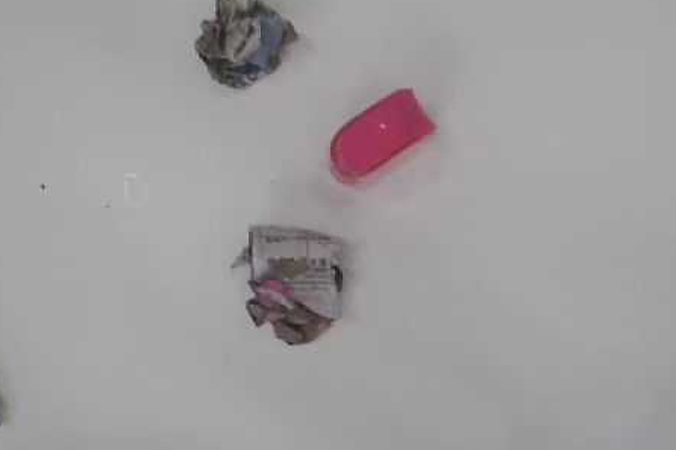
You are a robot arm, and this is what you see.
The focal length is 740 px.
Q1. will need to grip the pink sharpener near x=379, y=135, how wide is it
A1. 0.020 meters

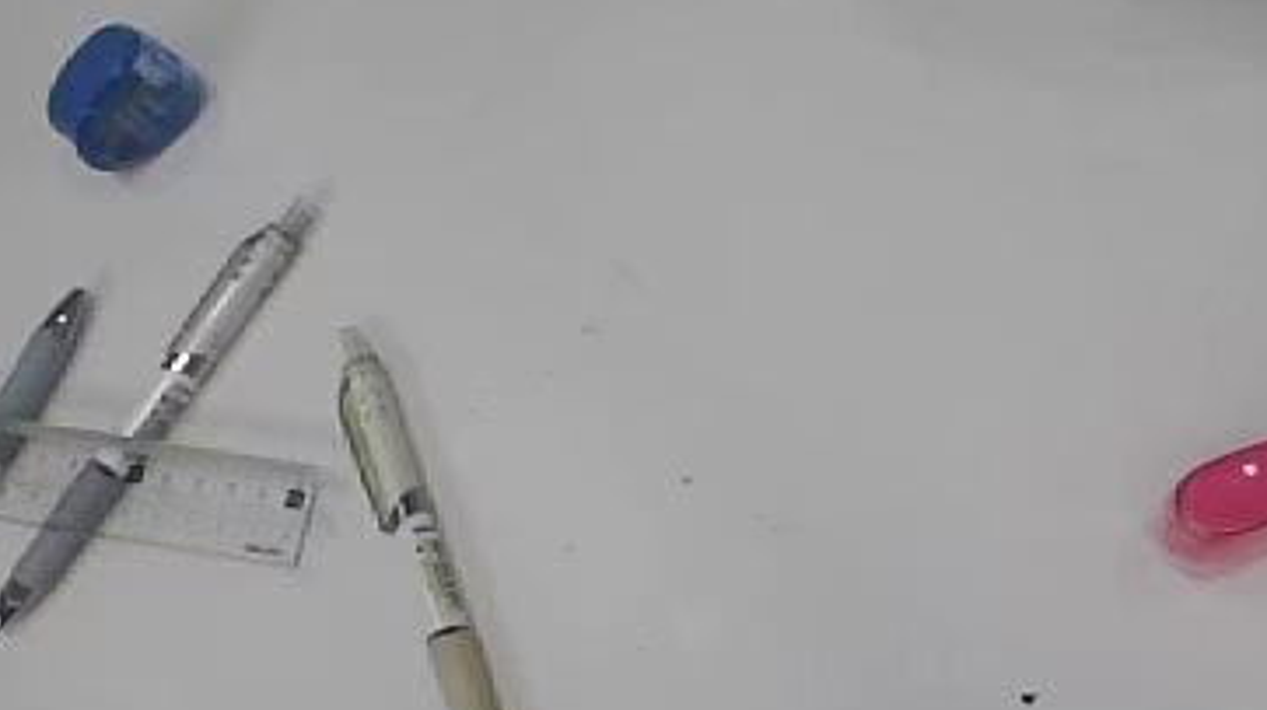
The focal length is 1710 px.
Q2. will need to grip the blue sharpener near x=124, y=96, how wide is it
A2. 0.039 meters

